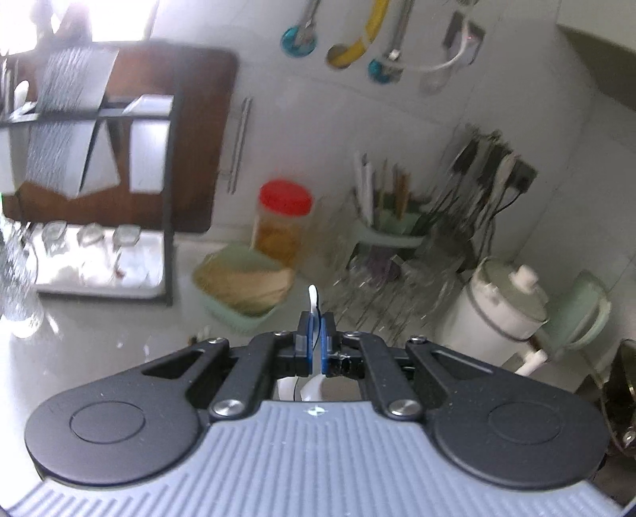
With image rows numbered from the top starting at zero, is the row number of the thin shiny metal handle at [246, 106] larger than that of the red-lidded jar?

No.

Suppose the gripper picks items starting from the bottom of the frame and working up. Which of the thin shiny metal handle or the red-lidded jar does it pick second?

The thin shiny metal handle.

